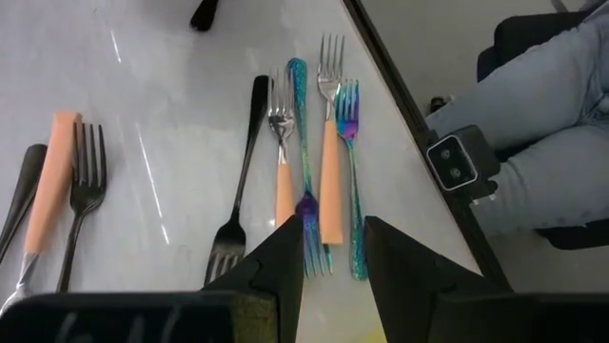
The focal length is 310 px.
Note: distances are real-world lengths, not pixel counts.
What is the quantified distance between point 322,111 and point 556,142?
20.70 inches

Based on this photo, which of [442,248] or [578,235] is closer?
[442,248]

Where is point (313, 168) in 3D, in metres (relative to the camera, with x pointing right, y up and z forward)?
(0.006, 0.005, 0.275)

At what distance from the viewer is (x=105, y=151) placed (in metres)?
0.25

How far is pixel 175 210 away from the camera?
9.75 inches

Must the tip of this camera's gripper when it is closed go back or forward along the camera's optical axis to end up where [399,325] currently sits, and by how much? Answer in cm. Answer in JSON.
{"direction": "back", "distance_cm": 3.4}

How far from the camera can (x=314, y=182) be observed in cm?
27.0

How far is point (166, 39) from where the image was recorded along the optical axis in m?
0.29

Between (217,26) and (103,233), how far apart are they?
21.4 cm

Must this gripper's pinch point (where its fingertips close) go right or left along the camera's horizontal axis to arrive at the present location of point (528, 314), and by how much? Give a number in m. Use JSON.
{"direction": "right", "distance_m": 0.017}

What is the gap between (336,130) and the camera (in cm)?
28.4

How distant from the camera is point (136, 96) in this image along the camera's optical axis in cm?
26.9

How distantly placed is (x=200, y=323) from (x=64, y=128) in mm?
272

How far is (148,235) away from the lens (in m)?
0.24

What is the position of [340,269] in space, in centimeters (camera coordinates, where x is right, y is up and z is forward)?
(2.7, -7.8, 25.6)

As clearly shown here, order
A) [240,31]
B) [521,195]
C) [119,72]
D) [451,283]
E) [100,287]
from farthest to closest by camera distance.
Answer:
[521,195]
[240,31]
[119,72]
[100,287]
[451,283]

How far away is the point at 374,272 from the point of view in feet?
0.30

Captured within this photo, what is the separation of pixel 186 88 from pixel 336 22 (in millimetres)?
170

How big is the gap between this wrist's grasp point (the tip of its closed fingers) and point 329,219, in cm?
14.4

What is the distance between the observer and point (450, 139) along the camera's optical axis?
26.0cm

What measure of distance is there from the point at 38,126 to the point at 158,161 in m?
0.10

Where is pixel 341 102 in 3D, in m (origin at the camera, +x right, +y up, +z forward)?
(0.032, 0.068, 0.292)

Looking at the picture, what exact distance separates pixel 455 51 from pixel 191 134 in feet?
4.96

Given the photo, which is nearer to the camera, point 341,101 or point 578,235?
point 341,101

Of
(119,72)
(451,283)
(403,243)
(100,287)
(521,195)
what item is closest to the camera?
(451,283)

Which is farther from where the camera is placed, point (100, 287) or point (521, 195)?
point (521, 195)

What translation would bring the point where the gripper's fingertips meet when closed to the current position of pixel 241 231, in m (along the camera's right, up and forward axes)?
(-0.063, -0.027, 0.140)
